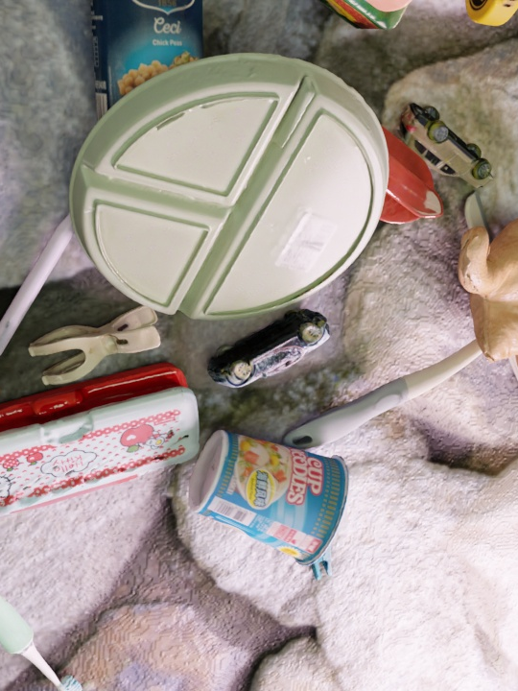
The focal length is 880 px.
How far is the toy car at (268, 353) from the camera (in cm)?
71.4
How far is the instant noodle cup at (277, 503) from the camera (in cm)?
73.4
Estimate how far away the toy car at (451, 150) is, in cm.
71.0
